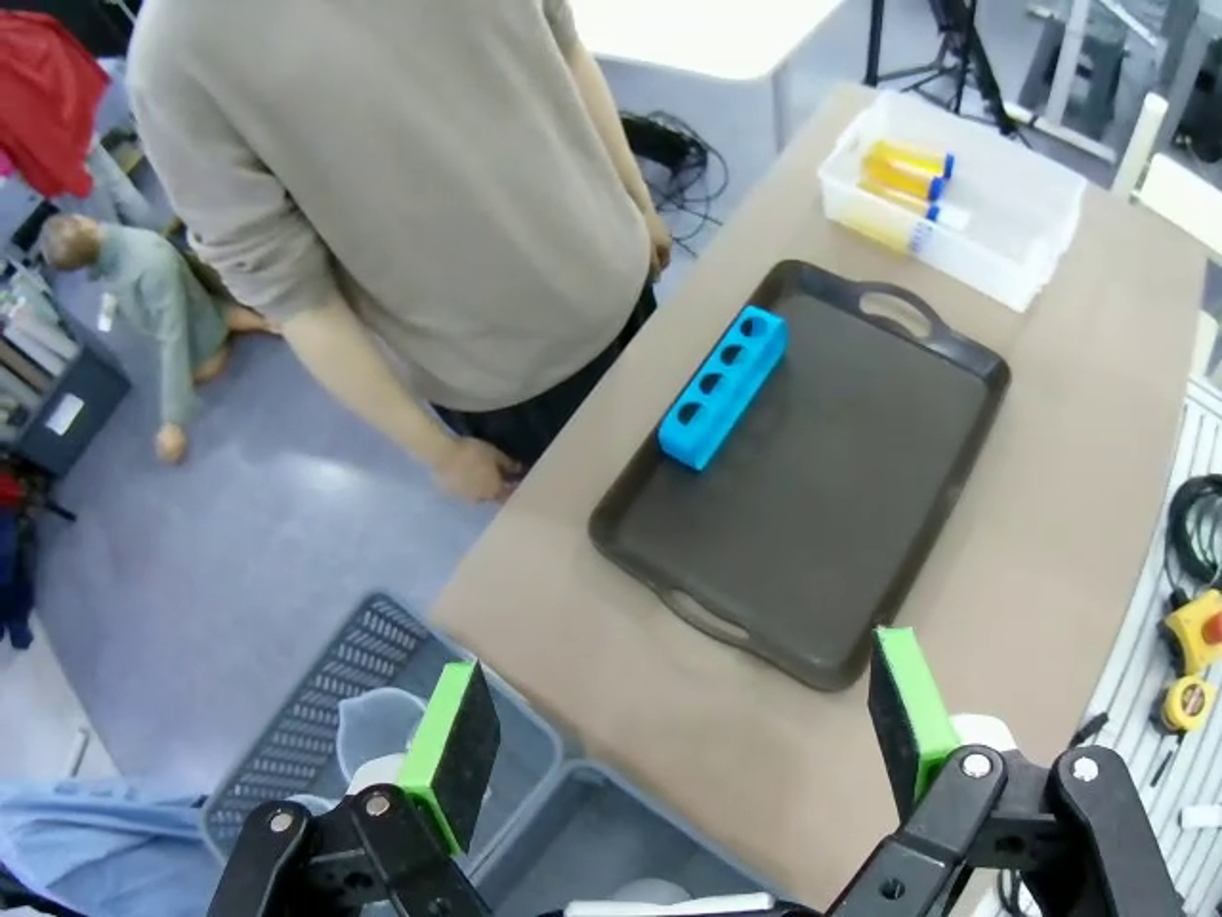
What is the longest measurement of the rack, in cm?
17.9 cm

